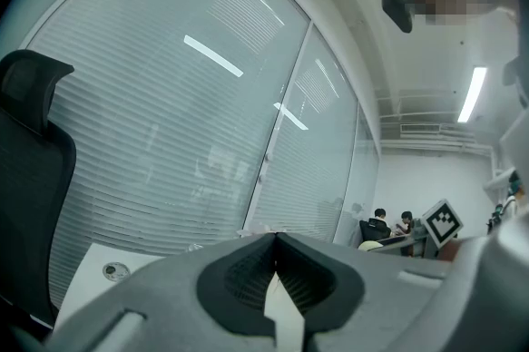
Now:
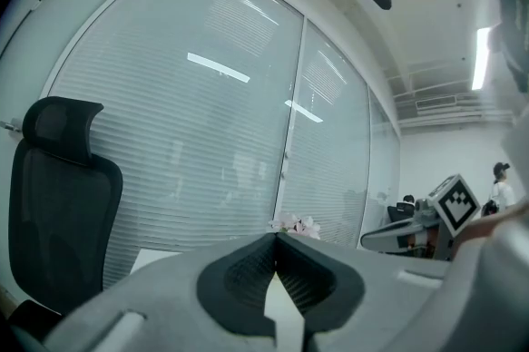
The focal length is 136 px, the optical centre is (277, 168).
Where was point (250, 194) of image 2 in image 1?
[223, 195]
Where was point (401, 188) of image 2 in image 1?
[375, 204]
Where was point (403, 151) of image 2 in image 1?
[381, 169]
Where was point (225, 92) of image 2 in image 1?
[213, 81]
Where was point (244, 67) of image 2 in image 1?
[239, 61]
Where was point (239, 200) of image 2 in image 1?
[210, 199]
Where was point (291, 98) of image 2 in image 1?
[281, 101]
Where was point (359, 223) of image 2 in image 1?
[332, 234]
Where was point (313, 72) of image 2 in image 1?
[308, 78]
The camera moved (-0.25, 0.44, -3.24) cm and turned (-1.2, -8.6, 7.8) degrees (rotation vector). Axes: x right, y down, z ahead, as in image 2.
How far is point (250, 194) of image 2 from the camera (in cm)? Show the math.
In image 1: (223, 195)
Lens distortion: small
With the camera's turn undone = (223, 195) rotated by (1.2, 8.6, -7.8) degrees = (249, 196)
Disparity in y = 196 - 194 = 2 px, too small to triangulate
Estimated depth: about 55.9 cm
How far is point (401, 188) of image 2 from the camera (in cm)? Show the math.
In image 1: (375, 204)
Lens distortion: too large to triangulate
Estimated depth: about 249.3 cm
